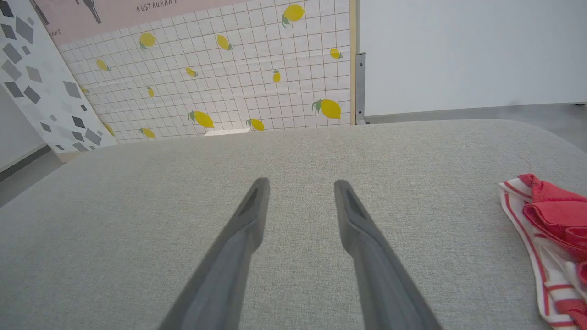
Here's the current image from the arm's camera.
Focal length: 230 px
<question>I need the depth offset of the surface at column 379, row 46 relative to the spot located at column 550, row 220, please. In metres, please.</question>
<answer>0.776 m</answer>
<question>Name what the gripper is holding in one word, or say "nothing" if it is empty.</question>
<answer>Nothing</answer>
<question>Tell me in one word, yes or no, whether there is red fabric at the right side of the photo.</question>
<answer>Yes</answer>
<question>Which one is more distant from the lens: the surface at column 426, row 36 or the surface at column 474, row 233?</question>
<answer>The surface at column 426, row 36</answer>
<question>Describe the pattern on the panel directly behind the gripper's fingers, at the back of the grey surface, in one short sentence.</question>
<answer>It has yellow lemons on a white background with a grid of thin lines.</answer>
